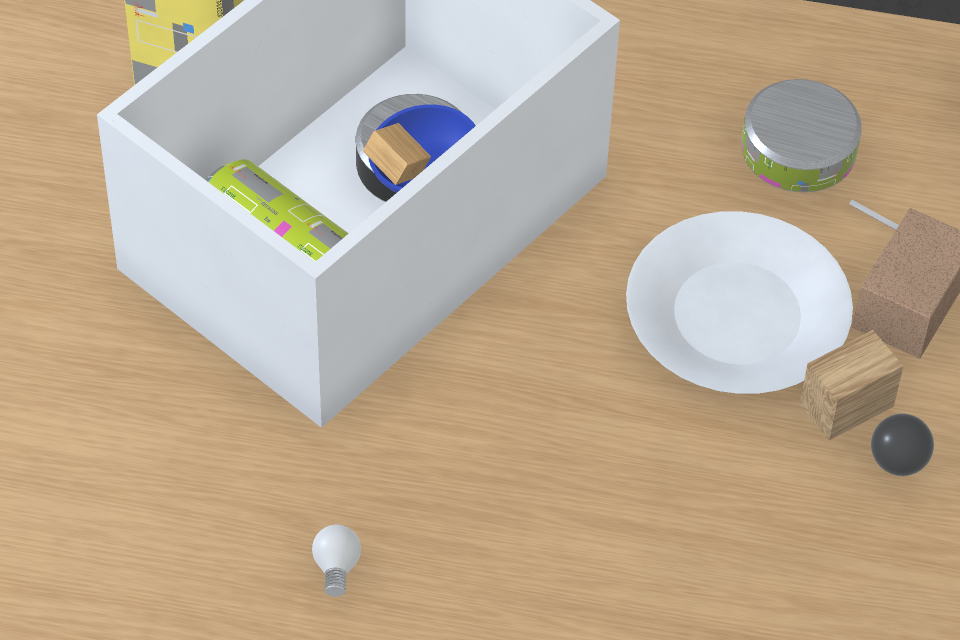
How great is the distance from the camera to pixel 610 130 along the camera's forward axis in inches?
84.56

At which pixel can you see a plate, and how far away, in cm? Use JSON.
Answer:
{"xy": [738, 301], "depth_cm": 205.3}

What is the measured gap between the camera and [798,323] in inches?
80.42

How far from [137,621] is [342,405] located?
0.697 ft

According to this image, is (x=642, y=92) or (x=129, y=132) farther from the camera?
(x=642, y=92)

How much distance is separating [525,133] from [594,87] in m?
0.075

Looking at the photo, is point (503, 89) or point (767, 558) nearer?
point (767, 558)

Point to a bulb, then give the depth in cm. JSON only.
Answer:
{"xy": [336, 556], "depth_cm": 189.6}

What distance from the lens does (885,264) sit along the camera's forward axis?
201.8 cm

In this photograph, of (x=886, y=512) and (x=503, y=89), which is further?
(x=503, y=89)

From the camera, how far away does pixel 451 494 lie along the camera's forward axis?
6.424ft

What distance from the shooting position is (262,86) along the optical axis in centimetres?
205.5

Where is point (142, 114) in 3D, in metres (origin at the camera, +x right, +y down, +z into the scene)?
(-0.226, -0.138, 1.952)

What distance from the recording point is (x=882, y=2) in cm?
332.7

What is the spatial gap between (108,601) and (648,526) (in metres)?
0.361

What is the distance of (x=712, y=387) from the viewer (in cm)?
199.1

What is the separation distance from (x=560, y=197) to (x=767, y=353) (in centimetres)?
18.8

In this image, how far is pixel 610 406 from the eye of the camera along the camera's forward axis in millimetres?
2003

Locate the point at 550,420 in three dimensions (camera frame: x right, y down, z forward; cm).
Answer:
(4.8, 6.9, 199.5)
